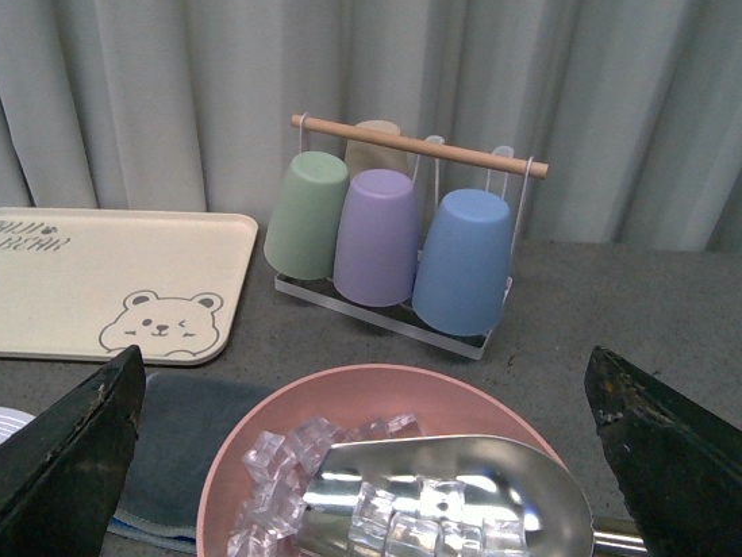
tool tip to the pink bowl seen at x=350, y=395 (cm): 27.3
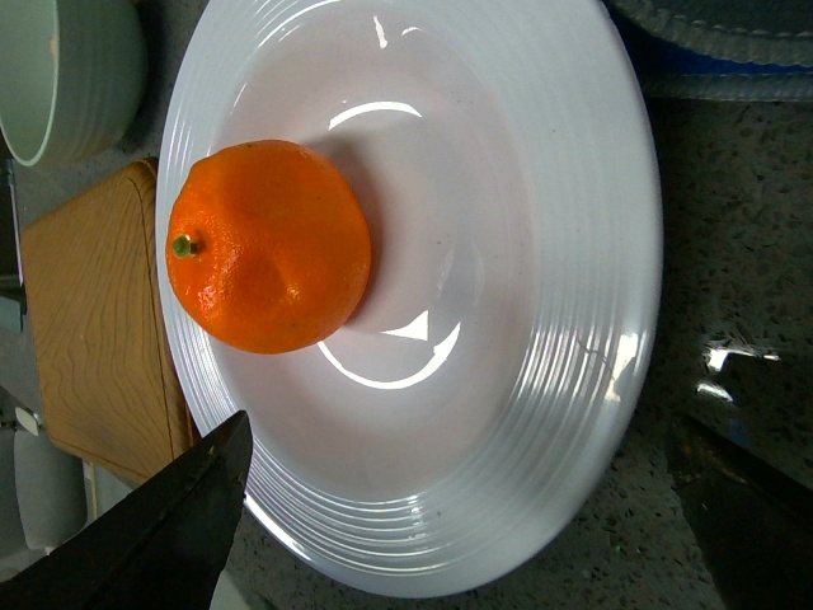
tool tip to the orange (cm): 8.3
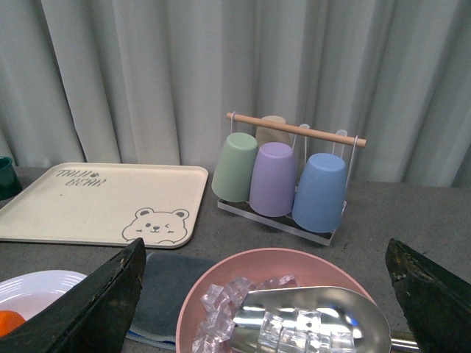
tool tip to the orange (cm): 38.0
